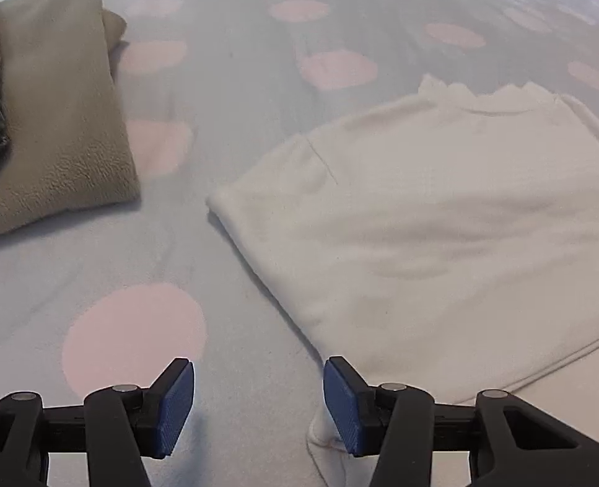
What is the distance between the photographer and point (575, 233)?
279 mm

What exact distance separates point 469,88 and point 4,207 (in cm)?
38.4

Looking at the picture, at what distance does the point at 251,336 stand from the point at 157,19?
0.413 meters

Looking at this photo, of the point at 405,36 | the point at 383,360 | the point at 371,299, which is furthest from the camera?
the point at 405,36

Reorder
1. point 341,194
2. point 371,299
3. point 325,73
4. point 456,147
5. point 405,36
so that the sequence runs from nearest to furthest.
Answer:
point 371,299 < point 341,194 < point 456,147 < point 325,73 < point 405,36

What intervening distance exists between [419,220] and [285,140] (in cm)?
11.0

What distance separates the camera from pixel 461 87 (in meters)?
0.363

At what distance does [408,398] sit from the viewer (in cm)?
10.1

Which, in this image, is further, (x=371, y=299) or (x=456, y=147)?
(x=456, y=147)

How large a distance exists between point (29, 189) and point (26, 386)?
11.1cm

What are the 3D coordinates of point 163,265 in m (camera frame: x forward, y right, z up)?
(0.243, -0.073, -0.012)

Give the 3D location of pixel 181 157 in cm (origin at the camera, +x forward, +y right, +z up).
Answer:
(30.2, -7.9, 5.8)

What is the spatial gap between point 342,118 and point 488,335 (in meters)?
0.177

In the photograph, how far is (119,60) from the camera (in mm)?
399

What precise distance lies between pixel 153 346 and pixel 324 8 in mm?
439

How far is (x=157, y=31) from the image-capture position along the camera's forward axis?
0.444m

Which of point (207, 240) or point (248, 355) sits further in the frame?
point (207, 240)

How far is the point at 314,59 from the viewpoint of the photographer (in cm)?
40.3

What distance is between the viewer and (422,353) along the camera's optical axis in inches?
8.42

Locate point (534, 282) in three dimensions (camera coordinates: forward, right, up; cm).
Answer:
(24.8, 13.9, -2.2)

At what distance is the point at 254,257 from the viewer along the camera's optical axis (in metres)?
0.240

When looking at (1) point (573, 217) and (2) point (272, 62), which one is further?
(2) point (272, 62)

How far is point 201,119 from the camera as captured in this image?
1.090 ft
